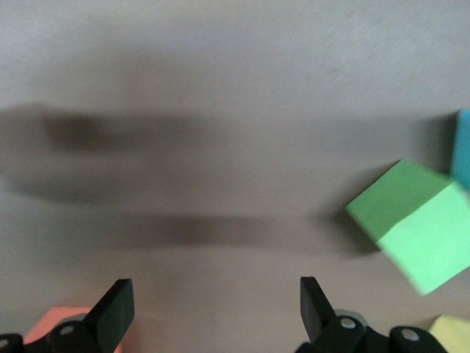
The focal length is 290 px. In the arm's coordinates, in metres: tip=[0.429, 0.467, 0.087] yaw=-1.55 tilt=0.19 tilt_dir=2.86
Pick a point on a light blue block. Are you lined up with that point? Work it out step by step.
Light blue block: at (459, 170)
Going straight down, the gripper lands at: (228, 215)
Offset right in the picture ≈ 0.186 m
Offset up in the picture ≈ 0.042 m
Picture right, in the arm's axes = (cos(yaw), sin(yaw)) = (cos(-1.55), sin(-1.55)) = (0.021, -1.000)
Picture up, in the arm's axes = (-sin(yaw), cos(yaw)) = (1.000, 0.021)
Move = offset right * picture right + offset up * picture up = 0.186 * (0.021, -1.000) + 0.042 * (1.000, 0.021) = (0.046, -0.185) m
New position = tip + move = (0.429, 0.467) + (0.046, -0.185) = (0.475, 0.282) m
Length of the move = sqrt(0.046^2 + (-0.185)^2) = 0.191 m
Lined up (within 0.02 m)? 0.191 >= 0.02, so no
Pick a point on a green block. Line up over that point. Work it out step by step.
Green block: at (413, 211)
Going straight down, the gripper lands at: (228, 215)
Offset right in the picture ≈ 0.125 m
Offset up in the picture ≈ 0.029 m
Picture right, in the arm's axes = (cos(yaw), sin(yaw)) = (cos(-1.55), sin(-1.55)) = (0.021, -1.000)
Picture up, in the arm's axes = (-sin(yaw), cos(yaw)) = (1.000, 0.021)
Move = offset right * picture right + offset up * picture up = 0.125 * (0.021, -1.000) + 0.029 * (1.000, 0.021) = (0.032, -0.124) m
New position = tip + move = (0.429, 0.467) + (0.032, -0.124) = (0.461, 0.343) m
Length of the move = sqrt(0.032^2 + (-0.124)^2) = 0.128 m
Lined up to begin with (within 0.02 m)? 0.128 >= 0.02, so no
